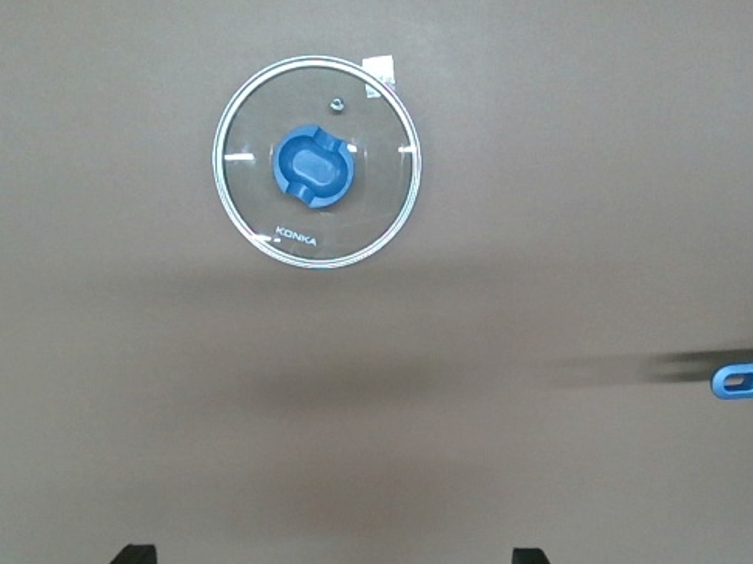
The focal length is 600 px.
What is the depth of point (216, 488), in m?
0.578
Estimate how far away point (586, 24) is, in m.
0.476
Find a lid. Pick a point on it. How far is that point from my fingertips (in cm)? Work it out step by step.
Where the fingertips would meet: pixel (337, 559), depth ≈ 16.4 cm
Lid: pixel (319, 185), depth ≈ 45.3 cm
Forward = object depth - fingertip depth = 45.3 - 16.4 = 28.9 cm
Right of the fingertips ≈ -3.1 cm
Down from the fingertips ≈ -17.3 cm
Distance = sqrt(forward^2 + right^2 + down^2) = sqrt(28.9^2 + (-3.1)^2 + (-17.3)^2) = 33.8 cm
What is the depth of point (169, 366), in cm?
54.1
